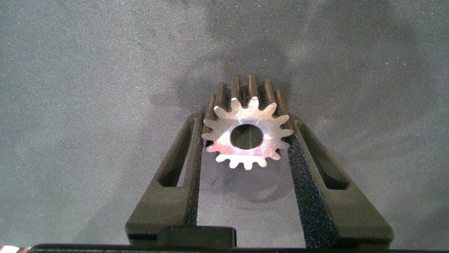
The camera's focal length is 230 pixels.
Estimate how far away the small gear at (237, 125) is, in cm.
10.5
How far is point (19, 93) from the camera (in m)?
0.125
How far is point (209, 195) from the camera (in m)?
0.169
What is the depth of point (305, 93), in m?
0.118
